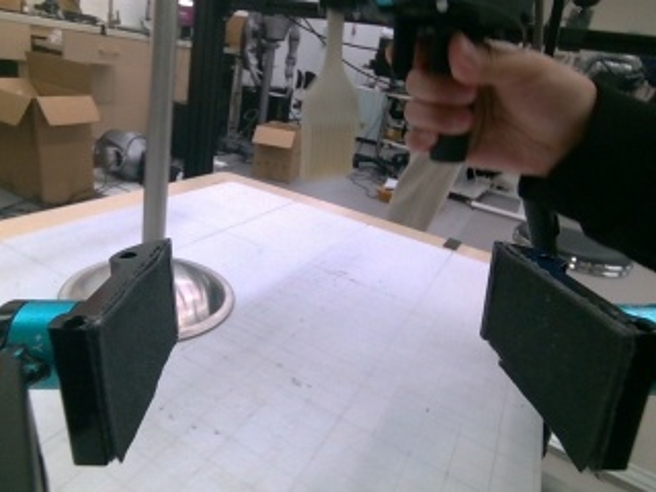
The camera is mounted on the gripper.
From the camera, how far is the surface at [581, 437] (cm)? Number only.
7
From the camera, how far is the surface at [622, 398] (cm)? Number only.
7
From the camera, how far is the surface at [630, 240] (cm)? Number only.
31
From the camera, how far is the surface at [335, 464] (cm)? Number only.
26
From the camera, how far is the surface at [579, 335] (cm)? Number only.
8
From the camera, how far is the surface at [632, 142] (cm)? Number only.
28
